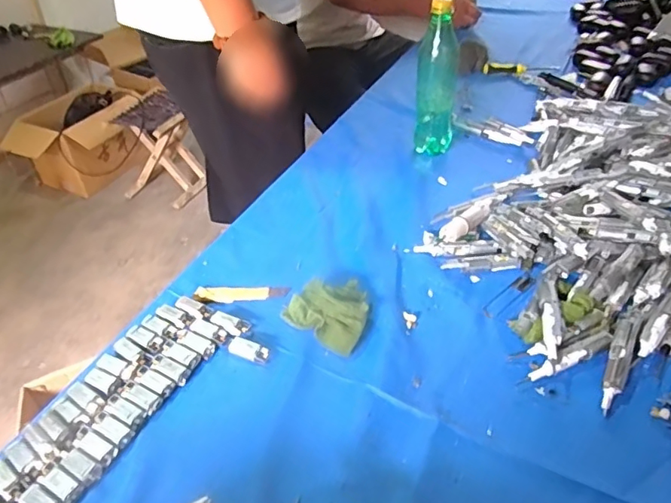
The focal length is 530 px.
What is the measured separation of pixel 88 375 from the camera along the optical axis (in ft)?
1.775

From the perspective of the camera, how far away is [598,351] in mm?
547

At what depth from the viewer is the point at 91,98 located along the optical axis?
1.880 meters

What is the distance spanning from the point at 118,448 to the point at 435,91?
0.651 meters

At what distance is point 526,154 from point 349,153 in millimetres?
287

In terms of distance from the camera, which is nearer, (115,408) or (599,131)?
(115,408)

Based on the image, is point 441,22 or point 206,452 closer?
point 206,452

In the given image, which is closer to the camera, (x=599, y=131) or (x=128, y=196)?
(x=599, y=131)

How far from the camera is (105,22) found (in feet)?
7.356

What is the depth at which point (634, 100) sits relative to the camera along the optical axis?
0.969 meters

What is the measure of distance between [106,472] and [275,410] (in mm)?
161

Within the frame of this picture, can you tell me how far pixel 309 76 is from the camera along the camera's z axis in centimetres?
133.5

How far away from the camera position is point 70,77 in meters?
2.198

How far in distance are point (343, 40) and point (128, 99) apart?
2.790 feet

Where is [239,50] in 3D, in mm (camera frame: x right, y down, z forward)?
(-157, -327, 858)

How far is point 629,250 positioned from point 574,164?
0.194 metres

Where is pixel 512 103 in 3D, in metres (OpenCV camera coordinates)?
(0.337, -0.282, 1.021)

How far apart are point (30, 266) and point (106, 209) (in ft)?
1.106

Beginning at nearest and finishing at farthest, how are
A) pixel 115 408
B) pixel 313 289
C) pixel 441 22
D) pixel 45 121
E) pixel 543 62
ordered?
pixel 115 408, pixel 313 289, pixel 441 22, pixel 543 62, pixel 45 121

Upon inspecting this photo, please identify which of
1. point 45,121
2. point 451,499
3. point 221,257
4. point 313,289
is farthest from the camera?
point 45,121

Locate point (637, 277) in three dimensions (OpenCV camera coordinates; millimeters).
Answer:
(352, 30, 630)

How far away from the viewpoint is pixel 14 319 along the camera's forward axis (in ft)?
4.767

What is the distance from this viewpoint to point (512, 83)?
1076 mm
